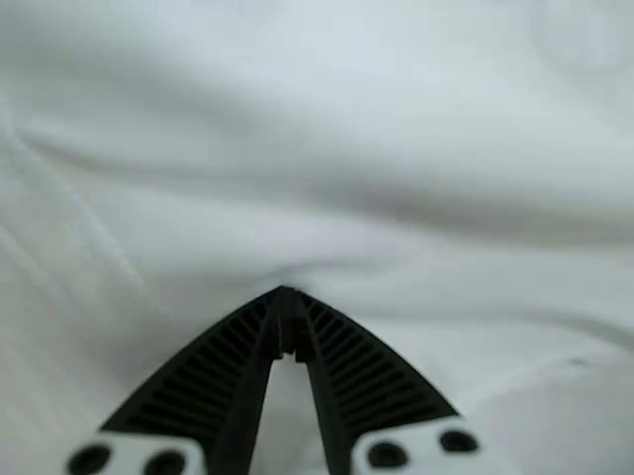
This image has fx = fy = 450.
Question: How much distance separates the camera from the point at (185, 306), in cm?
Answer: 14.0 centimeters.

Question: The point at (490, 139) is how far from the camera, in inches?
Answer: 4.9 inches from the camera.

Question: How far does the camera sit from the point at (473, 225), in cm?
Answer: Its depth is about 13.5 centimeters.

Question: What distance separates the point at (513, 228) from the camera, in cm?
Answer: Somewhere near 13.5 centimeters.

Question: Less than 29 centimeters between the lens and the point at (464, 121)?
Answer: yes

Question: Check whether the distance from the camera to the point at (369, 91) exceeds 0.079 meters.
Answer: yes

